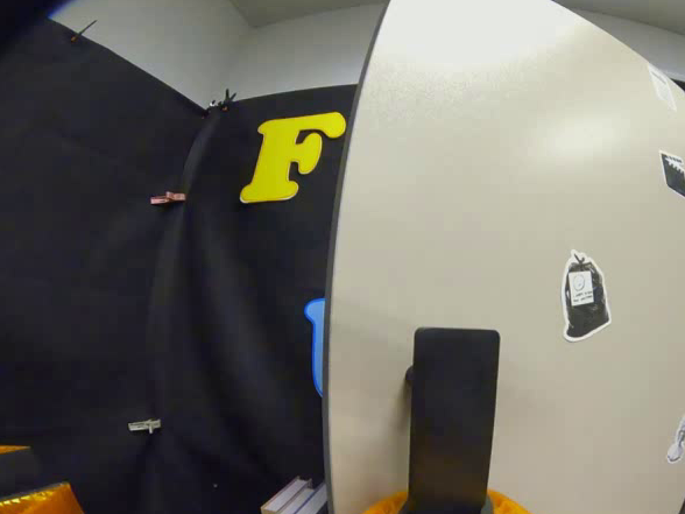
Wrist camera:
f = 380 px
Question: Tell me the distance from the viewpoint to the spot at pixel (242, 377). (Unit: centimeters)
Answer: 90.6

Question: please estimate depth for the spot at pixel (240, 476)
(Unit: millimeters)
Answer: 861

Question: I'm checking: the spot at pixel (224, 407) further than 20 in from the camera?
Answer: Yes.

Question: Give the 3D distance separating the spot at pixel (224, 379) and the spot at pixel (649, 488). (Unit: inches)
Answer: 37.5

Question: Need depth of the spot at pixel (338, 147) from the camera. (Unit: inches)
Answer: 37.5

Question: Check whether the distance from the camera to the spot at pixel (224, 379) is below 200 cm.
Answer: Yes.

